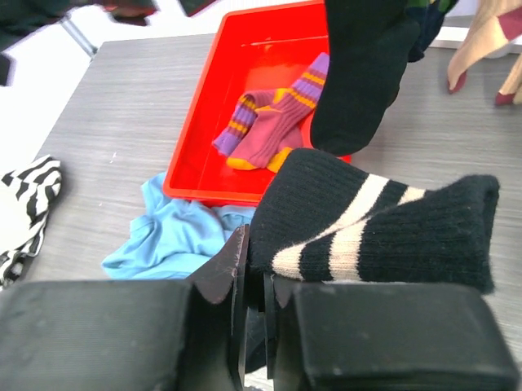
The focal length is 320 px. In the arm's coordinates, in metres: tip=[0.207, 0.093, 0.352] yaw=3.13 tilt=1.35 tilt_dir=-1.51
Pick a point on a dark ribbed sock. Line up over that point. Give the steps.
Dark ribbed sock: pixel (394, 232)
Going straight down, the gripper lands at: (330, 315)
Gap right in the image ~ 0.054 m
Gap up in the image ~ -0.020 m, ignoring height (the point only appears above the landing spot because of the viewpoint)
Image right, in the arm's axes = (cos(yaw), sin(yaw)) = (cos(3.13), sin(3.13)) = (-1.000, 0.012)
Image up, in the arm's axes = (-sin(yaw), cos(yaw)) = (-0.012, -1.000)
Move = gap right * image right + gap up * image up = 0.054 * (-1.000, 0.012) + (-0.020) * (-0.012, -1.000) = (-0.054, 0.021) m
New position = tip + move = (0.207, 0.093) + (-0.054, 0.021) = (0.153, 0.114) m
Distance to move = sqrt((-0.054)**2 + 0.021**2) = 0.058 m
Lined up before the move (within 0.02 m)? 0.058 >= 0.02, so no
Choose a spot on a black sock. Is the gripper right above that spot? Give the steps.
Black sock: pixel (372, 34)
Going straight down, the gripper lands at: (330, 315)
Gap right in the image ~ 0.084 m
Gap up in the image ~ 0.220 m
Image right, in the arm's axes = (cos(yaw), sin(yaw)) = (cos(3.13), sin(3.13)) = (-1.000, 0.012)
Image up, in the arm's axes = (-sin(yaw), cos(yaw)) = (-0.012, -1.000)
Move = gap right * image right + gap up * image up = 0.084 * (-1.000, 0.012) + 0.220 * (-0.012, -1.000) = (-0.087, -0.219) m
New position = tip + move = (0.207, 0.093) + (-0.087, -0.219) = (0.120, -0.126) m
Distance to move = sqrt((-0.087)**2 + (-0.219)**2) = 0.236 m
Lined up (within 0.02 m)? 0.236 >= 0.02, so no
